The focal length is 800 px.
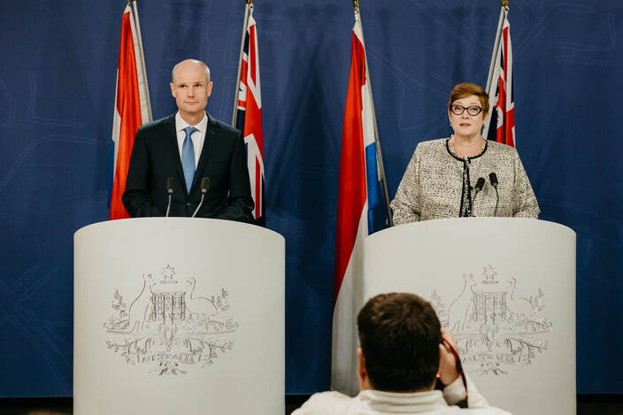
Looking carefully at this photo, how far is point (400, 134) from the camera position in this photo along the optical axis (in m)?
5.15

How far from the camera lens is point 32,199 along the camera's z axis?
5066 millimetres

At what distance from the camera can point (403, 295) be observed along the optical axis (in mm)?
1657

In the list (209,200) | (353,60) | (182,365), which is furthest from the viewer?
(353,60)

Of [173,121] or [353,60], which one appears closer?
[173,121]

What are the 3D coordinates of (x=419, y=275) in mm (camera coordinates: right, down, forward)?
(437, 277, 3230)

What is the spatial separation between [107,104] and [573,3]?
3087 mm

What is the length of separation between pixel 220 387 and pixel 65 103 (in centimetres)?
276

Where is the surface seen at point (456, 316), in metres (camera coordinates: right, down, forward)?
(0.56, 0.43, 3.10)

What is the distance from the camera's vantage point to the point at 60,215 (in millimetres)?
5058

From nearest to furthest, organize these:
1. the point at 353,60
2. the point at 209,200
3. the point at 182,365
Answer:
the point at 182,365 < the point at 209,200 < the point at 353,60

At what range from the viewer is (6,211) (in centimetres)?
505

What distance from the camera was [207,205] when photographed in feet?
12.4

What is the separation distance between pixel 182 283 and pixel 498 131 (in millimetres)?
2401

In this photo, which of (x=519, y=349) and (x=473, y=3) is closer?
(x=519, y=349)

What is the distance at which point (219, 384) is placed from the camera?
308cm

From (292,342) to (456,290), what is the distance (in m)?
2.10

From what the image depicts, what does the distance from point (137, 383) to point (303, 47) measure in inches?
112

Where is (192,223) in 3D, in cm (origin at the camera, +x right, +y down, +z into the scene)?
(-47, 6, 313)

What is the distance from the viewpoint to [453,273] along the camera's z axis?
124 inches

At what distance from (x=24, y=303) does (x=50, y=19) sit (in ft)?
5.98

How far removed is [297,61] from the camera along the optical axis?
520 cm

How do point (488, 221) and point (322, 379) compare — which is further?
point (322, 379)
